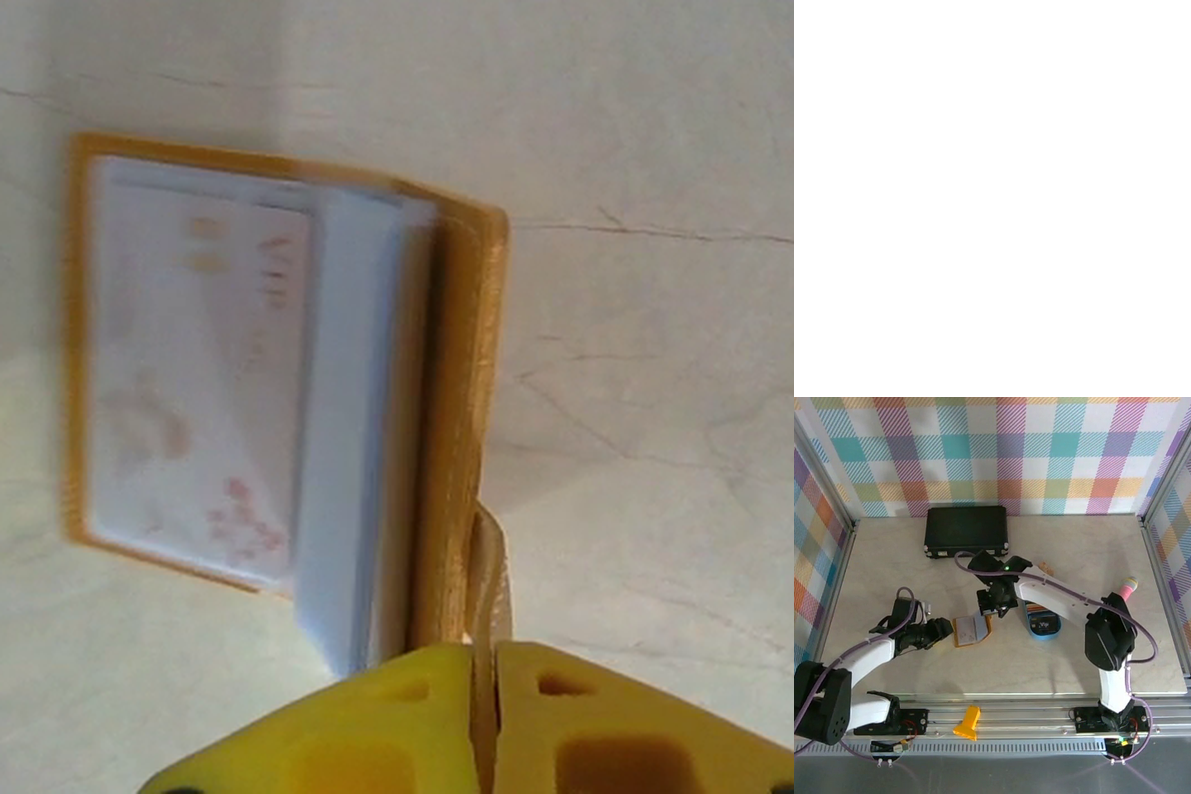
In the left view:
From the viewpoint of this photo, the card holder @ (269, 383) is 0.202 metres away.
From where the picture was taken, the spot at pixel (479, 178) is about 0.189 metres away.
The actual distance between the spot at pixel (696, 416) and the spot at pixel (441, 385) is close to 0.058 metres.
Along the camera's viewing axis, the spot at pixel (95, 632) is 0.247 metres out.
